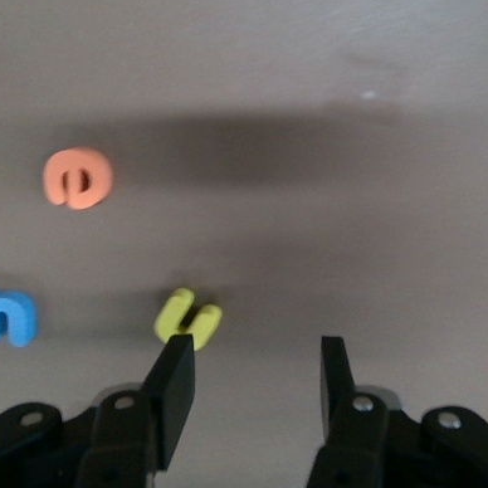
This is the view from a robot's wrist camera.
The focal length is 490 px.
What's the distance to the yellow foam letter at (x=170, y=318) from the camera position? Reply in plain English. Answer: It's 0.21 metres away.
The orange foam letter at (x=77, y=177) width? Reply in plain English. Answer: 0.03 metres, roughly.
